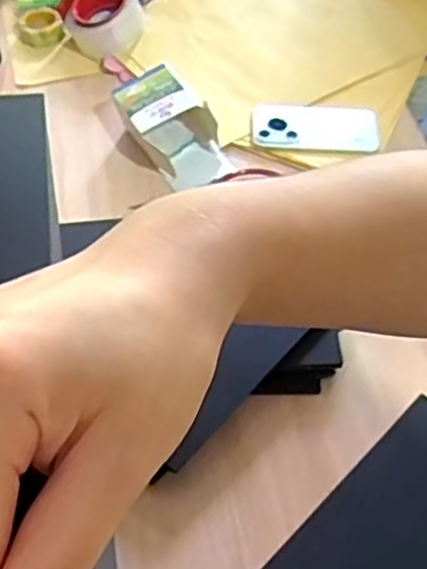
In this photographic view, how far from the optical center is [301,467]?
0.677m

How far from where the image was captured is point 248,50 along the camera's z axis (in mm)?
1040

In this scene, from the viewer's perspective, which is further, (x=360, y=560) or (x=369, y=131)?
(x=369, y=131)

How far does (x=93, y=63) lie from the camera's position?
3.546 ft

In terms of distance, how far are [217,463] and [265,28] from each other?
0.684 meters

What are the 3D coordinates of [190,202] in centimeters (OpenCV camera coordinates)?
(-0.7, -2.5, 21.8)

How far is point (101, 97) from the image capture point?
1014 millimetres

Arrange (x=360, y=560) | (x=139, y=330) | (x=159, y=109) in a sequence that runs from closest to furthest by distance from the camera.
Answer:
(x=139, y=330) < (x=360, y=560) < (x=159, y=109)

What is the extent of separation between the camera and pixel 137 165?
3.048 feet

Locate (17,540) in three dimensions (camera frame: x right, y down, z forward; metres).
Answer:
(-0.043, 0.056, 0.156)

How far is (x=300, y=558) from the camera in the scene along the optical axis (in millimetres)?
622

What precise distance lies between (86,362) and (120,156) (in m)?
0.802

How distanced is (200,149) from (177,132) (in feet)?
0.168

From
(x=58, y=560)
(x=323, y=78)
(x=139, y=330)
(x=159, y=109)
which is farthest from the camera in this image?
(x=323, y=78)

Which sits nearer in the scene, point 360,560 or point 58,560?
point 58,560

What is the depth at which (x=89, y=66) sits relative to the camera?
1082mm

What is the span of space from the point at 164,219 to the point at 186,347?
0.046 metres

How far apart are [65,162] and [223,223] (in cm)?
76.2

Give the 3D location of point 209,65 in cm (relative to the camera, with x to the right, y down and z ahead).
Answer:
(-0.6, -30.2, 100.3)

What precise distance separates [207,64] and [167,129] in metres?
0.129

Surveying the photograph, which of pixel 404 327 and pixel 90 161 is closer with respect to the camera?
pixel 404 327

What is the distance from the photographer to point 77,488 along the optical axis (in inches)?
6.27

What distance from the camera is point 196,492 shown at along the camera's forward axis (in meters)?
0.656
